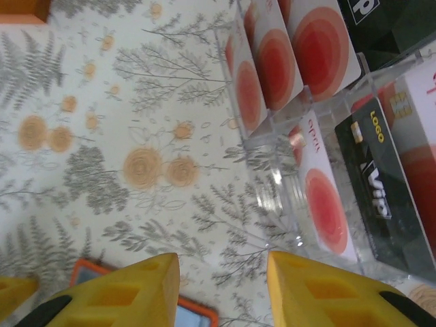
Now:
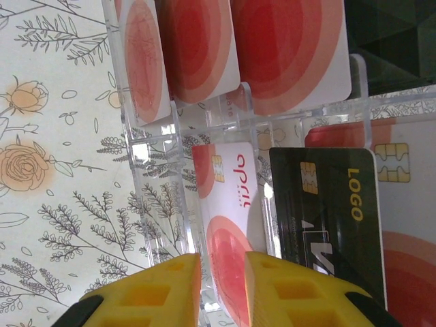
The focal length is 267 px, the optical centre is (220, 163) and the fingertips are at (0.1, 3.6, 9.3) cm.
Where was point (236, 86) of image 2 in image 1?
[301, 88]
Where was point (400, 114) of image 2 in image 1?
[398, 77]
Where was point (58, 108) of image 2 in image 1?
[200, 134]
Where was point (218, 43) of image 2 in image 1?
[289, 70]
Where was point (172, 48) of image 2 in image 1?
[264, 81]
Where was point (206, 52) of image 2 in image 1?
[283, 77]
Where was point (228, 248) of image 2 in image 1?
[318, 191]
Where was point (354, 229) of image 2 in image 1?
[383, 148]
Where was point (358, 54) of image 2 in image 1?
[361, 52]
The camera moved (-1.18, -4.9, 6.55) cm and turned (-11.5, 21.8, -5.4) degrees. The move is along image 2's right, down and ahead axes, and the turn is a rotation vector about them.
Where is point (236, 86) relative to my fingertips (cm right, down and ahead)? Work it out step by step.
In image 1: (301, 88)
Lens distortion: small
Corrected for the turn = (301, 88) rotated by (11.5, -21.8, 5.4) degrees = (208, 34)
Shift in y = 34 - 86 = -52 px
Pixels from centre = 34 - 163 = -129 px
Depth = (focal length × move down - pixels from centre × move ahead) / shift = (267 × (-4.9) - (-129) × 6.55) / (-52) = (-1308.3 - (-844.95)) / (-52) = -463.35 / (-52) = 8.9 cm
Right of the camera = (x - centre x) × depth / focal length = (236 - 220) × 8.9 / 267 = 0.5 cm
Down from the camera = (y - centre y) × depth / focal length = (86 - 163) × 8.9 / 267 = -2.6 cm
From the fingertips = (right, down, depth) - fingertips = (0.5, -2.6, 8.9) - (0.1, 3.6, 9.3) = (0.4, -6.2, -0.4) cm
Is that point where the fingertips would close? no
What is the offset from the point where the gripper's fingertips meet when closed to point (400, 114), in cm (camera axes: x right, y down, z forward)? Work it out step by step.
In image 1: (398, 77)
Lens distortion: small
Corrected for the turn = (398, 77) rotated by (11.5, -21.8, 5.4) degrees = (292, 44)
Shift in x = 292 - 400 = -108 px
Pixels from centre = 292 - 220 = 72 px
Depth = (focal length × move right - pixels from centre × move ahead) / shift = (267 × (-1.18) - 72 × 6.55) / (-108) = (-315.06 - 471.6) / (-108) = -786.66 / (-108) = 7.3 cm
Right of the camera = (x - centre x) × depth / focal length = (400 - 220) × 7.3 / 267 = 4.9 cm
Down from the camera = (y - centre y) × depth / focal length = (114 - 163) × 7.3 / 267 = -1.3 cm
From the fingertips = (right, down, depth) - fingertips = (4.9, -1.3, 7.3) - (0.1, 3.6, 9.3) = (4.8, -4.9, -2.0) cm
Is that point where the fingertips would close? no
